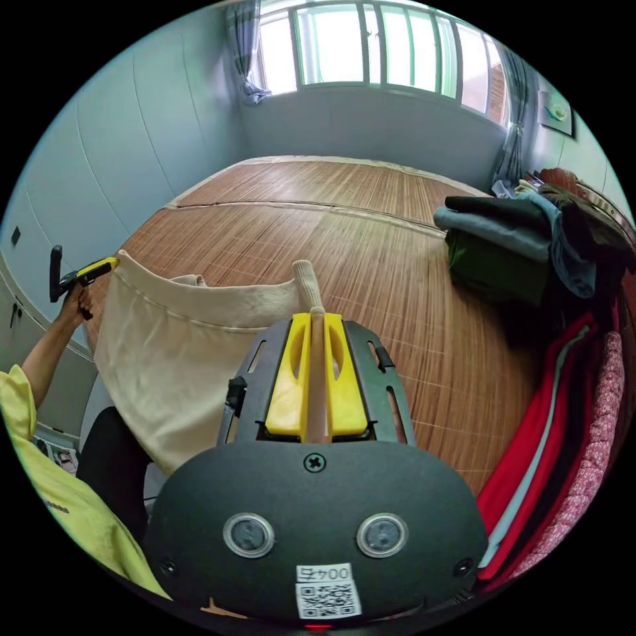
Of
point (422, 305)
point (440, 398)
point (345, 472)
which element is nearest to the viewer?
point (345, 472)

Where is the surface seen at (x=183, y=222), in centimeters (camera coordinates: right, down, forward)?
(-65.6, -48.4, 66.5)

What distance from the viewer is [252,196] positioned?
2.293 ft

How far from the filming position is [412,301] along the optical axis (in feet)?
1.260

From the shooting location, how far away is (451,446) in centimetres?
22.8

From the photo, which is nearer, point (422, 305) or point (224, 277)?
point (422, 305)

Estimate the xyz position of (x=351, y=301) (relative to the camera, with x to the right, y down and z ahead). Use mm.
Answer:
(70, -47, 395)

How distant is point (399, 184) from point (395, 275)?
2.234 ft

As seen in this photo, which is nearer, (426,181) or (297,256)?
(297,256)

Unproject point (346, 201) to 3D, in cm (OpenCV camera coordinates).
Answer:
(10.5, -46.0, 60.9)

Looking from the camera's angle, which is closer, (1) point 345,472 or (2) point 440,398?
(1) point 345,472

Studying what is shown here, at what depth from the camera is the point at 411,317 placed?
365 millimetres

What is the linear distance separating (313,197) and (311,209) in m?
0.102

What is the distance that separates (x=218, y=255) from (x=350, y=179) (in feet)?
2.352

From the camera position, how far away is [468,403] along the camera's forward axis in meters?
0.262

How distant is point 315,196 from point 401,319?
1.992 feet

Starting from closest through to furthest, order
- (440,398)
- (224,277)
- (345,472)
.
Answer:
1. (345,472)
2. (440,398)
3. (224,277)

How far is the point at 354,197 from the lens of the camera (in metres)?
0.627

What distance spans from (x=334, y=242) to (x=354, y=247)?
0.199ft

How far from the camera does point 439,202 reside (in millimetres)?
631

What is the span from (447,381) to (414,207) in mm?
658

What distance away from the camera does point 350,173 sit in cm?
79.1

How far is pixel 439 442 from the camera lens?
0.772 ft
